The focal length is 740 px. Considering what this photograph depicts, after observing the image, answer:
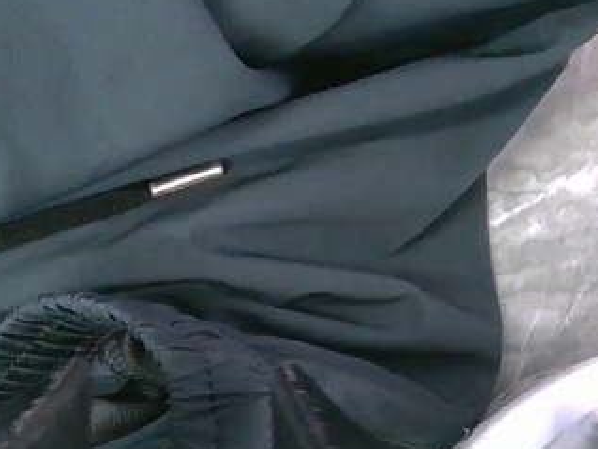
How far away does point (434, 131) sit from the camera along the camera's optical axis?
0.201 metres

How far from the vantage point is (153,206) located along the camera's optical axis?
7.37 inches

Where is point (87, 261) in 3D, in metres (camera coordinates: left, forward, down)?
(0.055, 0.189, 0.010)

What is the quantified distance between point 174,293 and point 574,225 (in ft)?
0.445

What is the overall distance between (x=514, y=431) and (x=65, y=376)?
0.099 metres

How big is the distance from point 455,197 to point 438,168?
11 mm

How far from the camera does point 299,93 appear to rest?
191mm

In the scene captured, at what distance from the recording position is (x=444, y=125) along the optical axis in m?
0.201

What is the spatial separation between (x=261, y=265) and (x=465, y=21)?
7.6 centimetres

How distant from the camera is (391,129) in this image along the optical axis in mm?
195

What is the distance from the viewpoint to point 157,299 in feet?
0.627

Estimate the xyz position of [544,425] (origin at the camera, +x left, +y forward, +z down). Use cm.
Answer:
(-5.3, 16.5, 4.4)

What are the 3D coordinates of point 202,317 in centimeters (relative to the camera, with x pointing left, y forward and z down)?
(2.6, 19.4, 2.5)

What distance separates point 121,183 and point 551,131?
14.2 cm

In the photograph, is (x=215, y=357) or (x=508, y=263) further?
(x=508, y=263)

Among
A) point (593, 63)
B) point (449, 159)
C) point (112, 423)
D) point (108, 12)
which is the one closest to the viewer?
point (108, 12)

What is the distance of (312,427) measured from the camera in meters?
0.105

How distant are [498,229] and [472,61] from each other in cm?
8.0

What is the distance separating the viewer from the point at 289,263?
0.200 metres

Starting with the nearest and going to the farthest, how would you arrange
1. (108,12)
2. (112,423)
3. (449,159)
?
(108,12)
(112,423)
(449,159)

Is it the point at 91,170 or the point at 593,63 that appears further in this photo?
the point at 593,63

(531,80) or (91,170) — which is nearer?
(91,170)

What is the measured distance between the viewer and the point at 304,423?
0.348 ft
